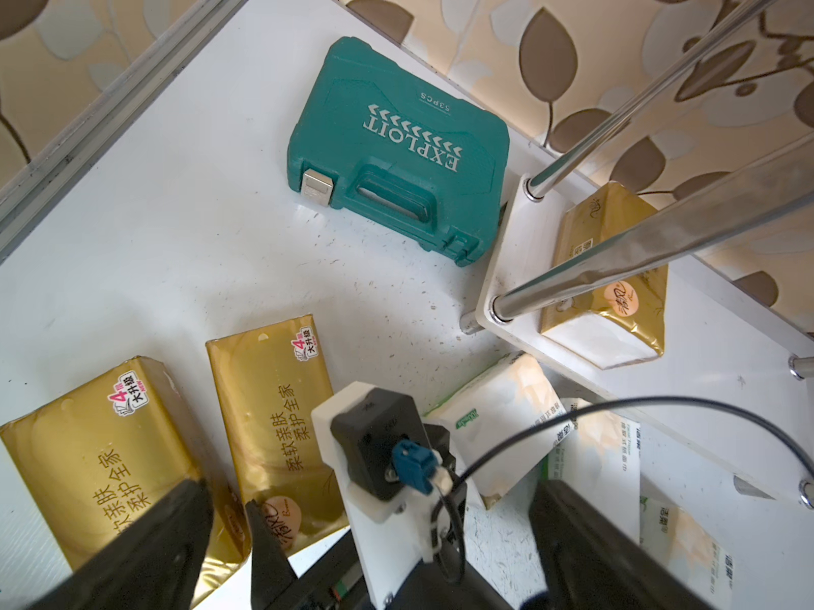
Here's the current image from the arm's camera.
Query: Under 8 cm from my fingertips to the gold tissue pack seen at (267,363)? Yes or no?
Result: no
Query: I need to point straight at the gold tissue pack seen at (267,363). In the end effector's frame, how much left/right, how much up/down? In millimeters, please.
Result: 81 mm to the left / 68 mm down
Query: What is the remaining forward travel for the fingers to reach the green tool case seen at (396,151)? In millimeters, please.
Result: approximately 344 mm
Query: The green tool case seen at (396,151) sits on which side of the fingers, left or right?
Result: right
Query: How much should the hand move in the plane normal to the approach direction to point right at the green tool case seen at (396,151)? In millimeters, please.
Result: 26 mm to the right / 59 mm up
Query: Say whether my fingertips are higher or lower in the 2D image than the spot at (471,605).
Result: higher
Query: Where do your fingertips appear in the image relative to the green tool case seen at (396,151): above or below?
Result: below
